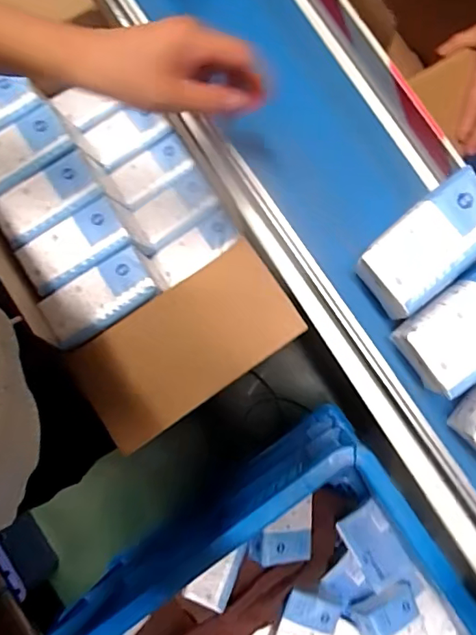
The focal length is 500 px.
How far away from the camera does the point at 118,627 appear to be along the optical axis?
0.52 meters

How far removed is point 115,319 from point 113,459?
0.78 m

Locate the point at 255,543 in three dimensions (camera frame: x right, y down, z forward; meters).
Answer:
(0.035, 0.346, 0.809)

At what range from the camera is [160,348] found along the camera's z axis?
1.855 feet

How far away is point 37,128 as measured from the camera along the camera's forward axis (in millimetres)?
586

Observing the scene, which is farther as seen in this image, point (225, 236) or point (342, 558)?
point (342, 558)

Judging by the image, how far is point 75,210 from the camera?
0.58 m

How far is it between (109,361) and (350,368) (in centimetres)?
26.2

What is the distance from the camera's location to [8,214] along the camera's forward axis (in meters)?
0.59

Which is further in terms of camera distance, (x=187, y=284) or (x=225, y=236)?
(x=225, y=236)

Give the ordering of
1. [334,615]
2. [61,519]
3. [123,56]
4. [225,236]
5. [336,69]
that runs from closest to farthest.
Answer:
1. [123,56]
2. [336,69]
3. [225,236]
4. [334,615]
5. [61,519]

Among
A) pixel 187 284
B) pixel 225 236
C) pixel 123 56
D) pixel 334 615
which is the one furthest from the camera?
pixel 334 615

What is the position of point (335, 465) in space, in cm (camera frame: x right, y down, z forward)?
(9.8, 14.2, 49.1)

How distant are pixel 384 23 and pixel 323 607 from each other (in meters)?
0.83

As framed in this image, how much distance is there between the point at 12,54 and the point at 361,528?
30.72 inches

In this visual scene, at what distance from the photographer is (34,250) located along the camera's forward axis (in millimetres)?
588

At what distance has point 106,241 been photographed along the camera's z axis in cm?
57.5

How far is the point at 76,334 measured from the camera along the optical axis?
1.884ft

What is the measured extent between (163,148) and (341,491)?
0.69 m

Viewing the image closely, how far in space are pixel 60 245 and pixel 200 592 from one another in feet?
1.67

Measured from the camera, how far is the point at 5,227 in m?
0.59

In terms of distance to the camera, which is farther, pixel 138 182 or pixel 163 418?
pixel 138 182

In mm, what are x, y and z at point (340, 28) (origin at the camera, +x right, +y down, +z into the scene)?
(103, -290, 467)
